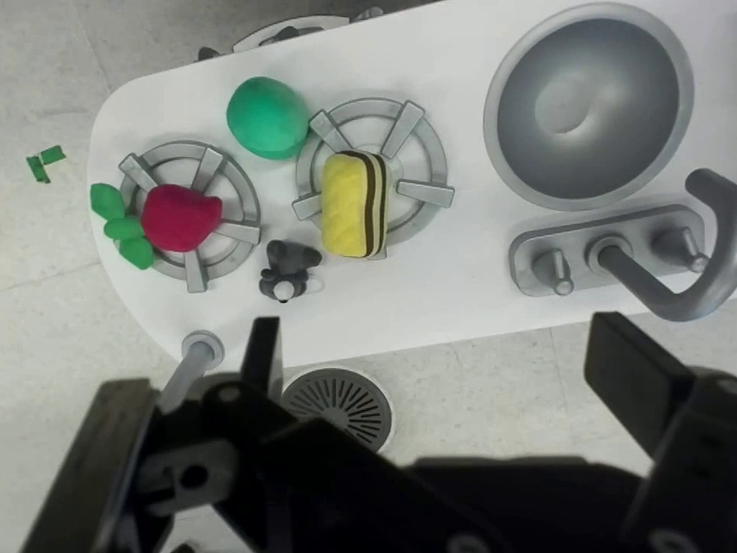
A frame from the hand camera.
* **closest between pixel (619, 461) and pixel (571, 194):** pixel (571, 194)
* **distant one of the silver faucet near (728, 253), pixel (93, 494):** silver faucet near (728, 253)
* **distance camera to pixel (149, 417) (centimetres):** 10
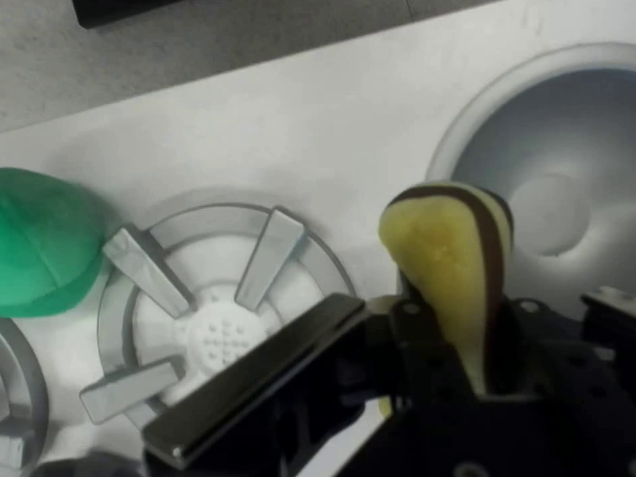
* **closest between pixel (25, 257) and pixel (159, 181):** pixel (25, 257)
* **distant one of pixel (34, 443), pixel (532, 354):** pixel (34, 443)
* **distance camera to pixel (116, 156) (centimetres):** 27
